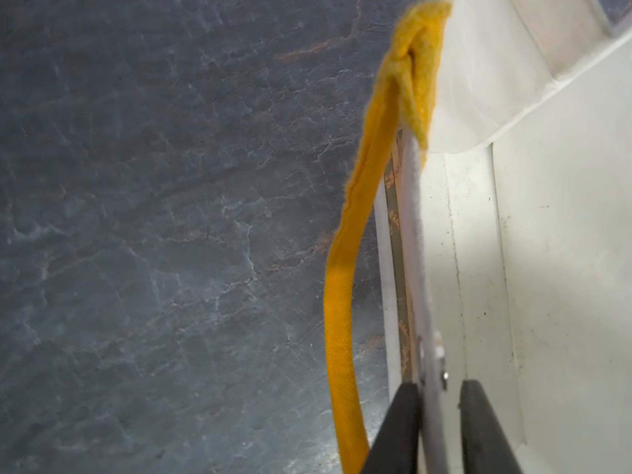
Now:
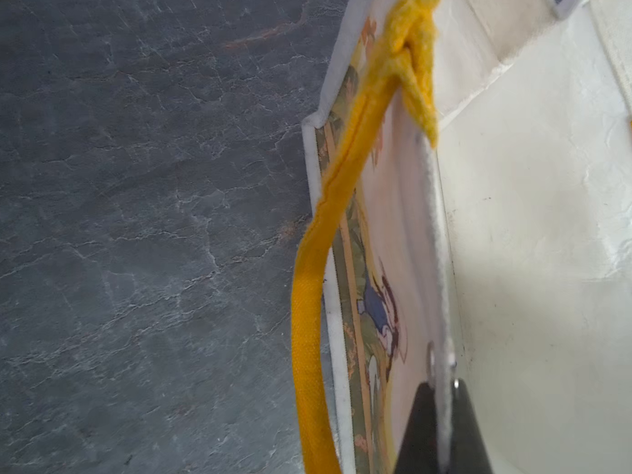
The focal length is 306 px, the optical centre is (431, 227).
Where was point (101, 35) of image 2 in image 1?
[167, 45]
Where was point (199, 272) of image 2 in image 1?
[238, 277]
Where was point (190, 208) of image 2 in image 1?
[234, 214]
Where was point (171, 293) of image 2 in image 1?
[211, 295]
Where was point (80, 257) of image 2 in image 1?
[133, 254]
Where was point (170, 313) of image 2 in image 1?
[209, 315]
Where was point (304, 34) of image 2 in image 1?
[352, 49]
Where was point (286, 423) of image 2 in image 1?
[308, 434]
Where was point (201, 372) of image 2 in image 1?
[232, 376]
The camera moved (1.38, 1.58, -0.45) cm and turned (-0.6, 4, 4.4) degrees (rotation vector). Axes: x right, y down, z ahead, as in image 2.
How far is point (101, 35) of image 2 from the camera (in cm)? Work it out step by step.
Same point in image 1: (167, 45)
Lens distortion: small, but non-square pixels can throw off triangulation
Depth by eye ≈ 25.2 cm
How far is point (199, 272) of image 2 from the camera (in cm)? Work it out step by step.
Same point in image 1: (238, 277)
Lens distortion: small
Without the rotation = (238, 277) rotated by (0.6, -4, -4.4) degrees = (212, 292)
Disparity in y = 292 - 272 = 20 px
Pixels from centre = 292 - 227 = 65 px
Depth = (focal length · move down - pixels from centre · move ahead) / disparity = (306 · 1.58 - 65 · (-0.45)) / 20 = (483.48 - (-29.25)) / 20 = 512.73 / 20 = 25.6 cm
